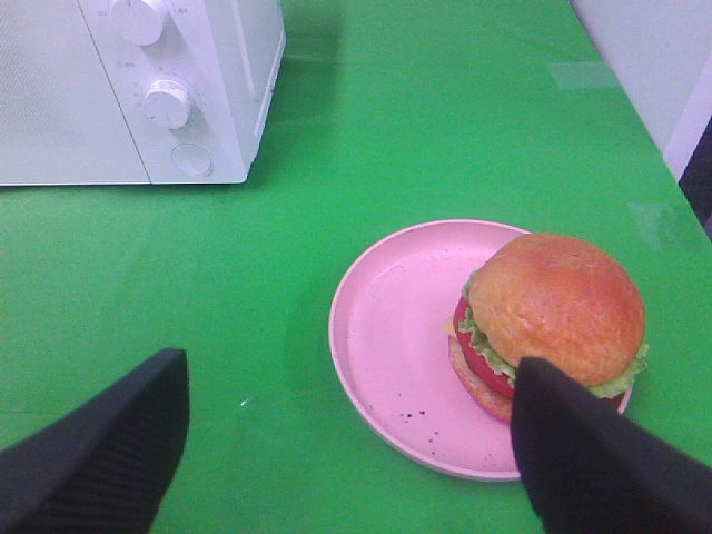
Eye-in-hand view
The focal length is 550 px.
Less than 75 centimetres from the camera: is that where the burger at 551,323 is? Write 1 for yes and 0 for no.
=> 1
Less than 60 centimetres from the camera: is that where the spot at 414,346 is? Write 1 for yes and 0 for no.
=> 1
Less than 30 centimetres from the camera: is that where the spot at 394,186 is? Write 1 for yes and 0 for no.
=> 0
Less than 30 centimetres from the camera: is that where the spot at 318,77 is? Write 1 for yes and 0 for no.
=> 0
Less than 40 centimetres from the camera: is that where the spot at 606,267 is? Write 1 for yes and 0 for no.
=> 1
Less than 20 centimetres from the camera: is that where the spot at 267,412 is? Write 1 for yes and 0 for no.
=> 0
